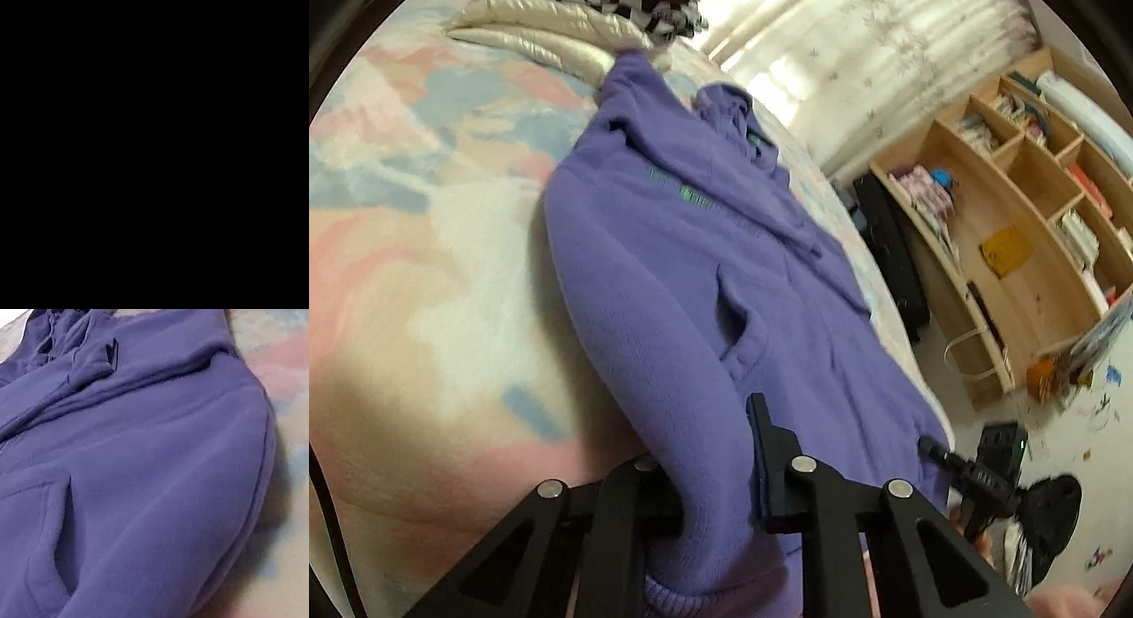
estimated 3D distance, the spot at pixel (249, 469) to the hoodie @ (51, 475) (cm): 14.2
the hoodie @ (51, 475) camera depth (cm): 23.5
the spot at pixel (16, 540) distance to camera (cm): 19.1
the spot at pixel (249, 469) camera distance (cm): 14.6
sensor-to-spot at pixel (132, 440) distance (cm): 22.5
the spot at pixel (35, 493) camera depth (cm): 22.4
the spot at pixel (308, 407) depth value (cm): 20.1
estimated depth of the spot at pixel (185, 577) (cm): 10.8
